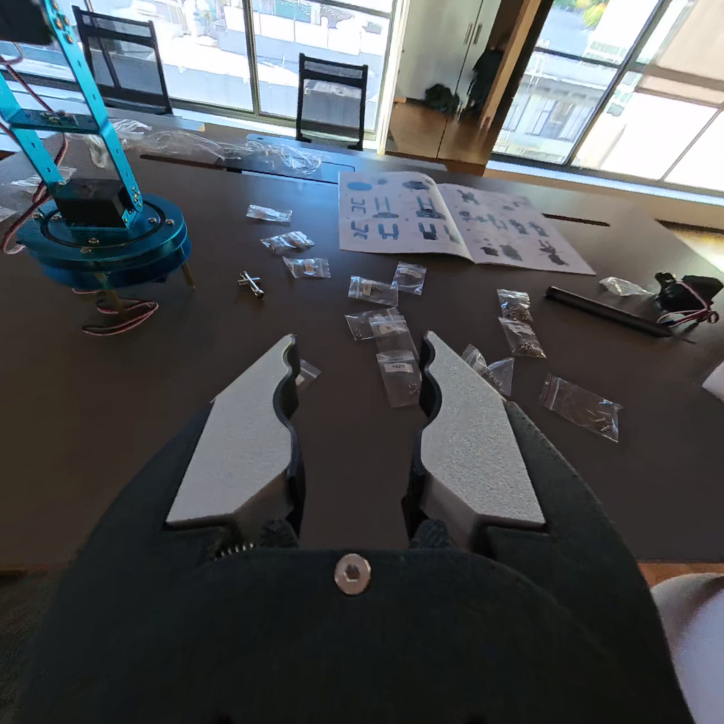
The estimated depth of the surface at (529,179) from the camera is 3.19 m.
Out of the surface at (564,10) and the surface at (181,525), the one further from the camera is the surface at (564,10).
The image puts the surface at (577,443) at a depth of 0.28 m.
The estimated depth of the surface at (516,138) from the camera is 3.22 m.
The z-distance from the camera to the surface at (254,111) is 2.93 m.
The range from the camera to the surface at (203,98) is 2.89 m.
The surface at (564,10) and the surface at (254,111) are 2.77 m apart.
